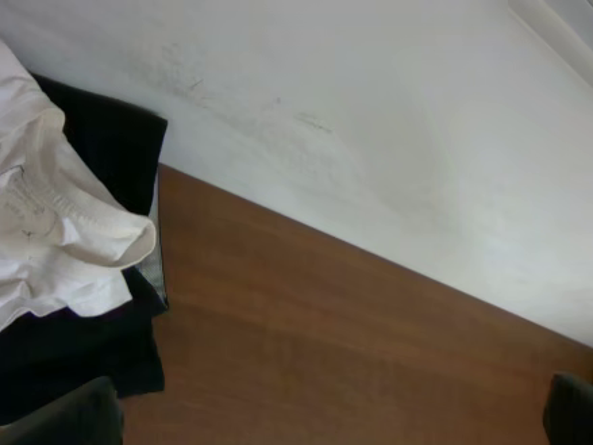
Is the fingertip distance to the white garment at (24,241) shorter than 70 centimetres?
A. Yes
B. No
A
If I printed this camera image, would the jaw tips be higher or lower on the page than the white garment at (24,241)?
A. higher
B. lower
B
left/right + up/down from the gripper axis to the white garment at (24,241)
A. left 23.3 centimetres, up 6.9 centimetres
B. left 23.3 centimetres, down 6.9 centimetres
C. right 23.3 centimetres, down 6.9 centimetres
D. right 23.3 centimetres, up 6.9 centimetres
B
